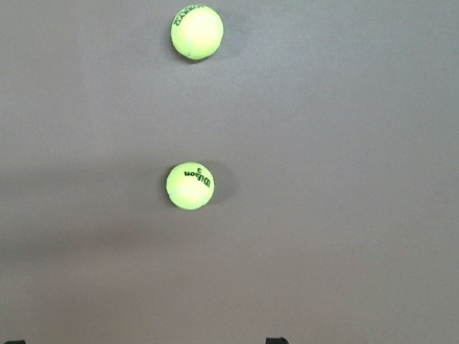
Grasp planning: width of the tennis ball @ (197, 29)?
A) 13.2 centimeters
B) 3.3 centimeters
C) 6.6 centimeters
C
